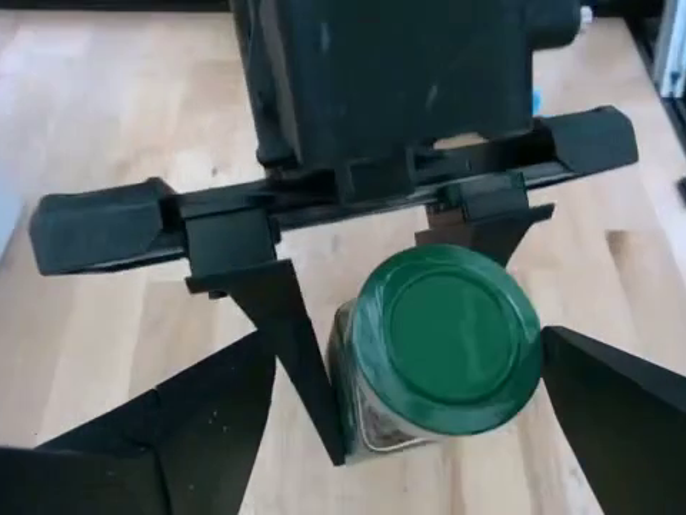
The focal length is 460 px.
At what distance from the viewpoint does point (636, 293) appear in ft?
1.03

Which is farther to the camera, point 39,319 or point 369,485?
point 39,319

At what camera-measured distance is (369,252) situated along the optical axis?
32.7 centimetres

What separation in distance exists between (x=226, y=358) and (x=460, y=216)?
0.09m

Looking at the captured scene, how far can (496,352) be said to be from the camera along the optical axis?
0.10 metres

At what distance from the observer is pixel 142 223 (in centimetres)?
11.9

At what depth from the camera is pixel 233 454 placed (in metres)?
0.08

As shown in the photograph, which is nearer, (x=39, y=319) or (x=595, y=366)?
(x=595, y=366)

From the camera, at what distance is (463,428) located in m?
0.09

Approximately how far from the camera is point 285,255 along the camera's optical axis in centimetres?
32.7

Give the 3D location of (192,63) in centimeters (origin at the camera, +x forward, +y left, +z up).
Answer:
(41.4, 13.3, 17.1)

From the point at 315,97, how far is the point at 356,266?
0.24 metres

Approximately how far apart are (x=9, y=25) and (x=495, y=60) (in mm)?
515

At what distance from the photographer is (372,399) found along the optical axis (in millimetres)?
100

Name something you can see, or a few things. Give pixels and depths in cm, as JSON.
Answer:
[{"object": "green lid", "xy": [450, 336], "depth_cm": 9.9}]

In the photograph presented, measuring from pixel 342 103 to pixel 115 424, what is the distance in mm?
61

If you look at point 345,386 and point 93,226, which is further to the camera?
point 345,386

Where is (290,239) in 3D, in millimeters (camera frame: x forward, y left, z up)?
(332, 37, 13)
